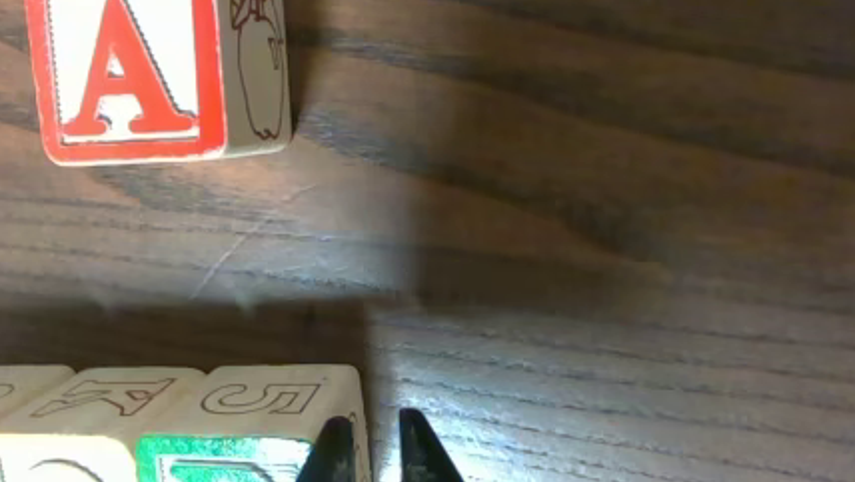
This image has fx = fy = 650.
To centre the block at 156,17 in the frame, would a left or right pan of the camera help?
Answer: left
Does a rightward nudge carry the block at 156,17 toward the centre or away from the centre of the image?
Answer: toward the centre
